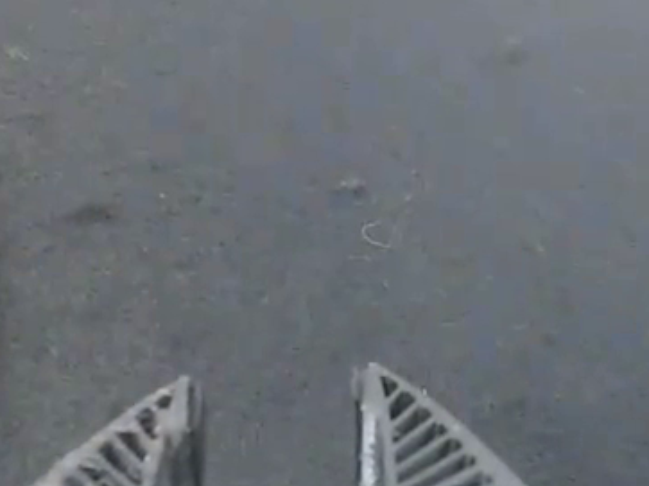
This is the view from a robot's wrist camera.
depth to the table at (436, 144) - 29.9cm
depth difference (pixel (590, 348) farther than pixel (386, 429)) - 13.0cm
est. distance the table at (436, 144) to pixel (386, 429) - 19.4cm
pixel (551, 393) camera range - 23.6cm
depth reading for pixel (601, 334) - 25.2cm
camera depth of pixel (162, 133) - 28.5cm
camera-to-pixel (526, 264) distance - 26.7cm
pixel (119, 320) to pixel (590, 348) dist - 14.1cm
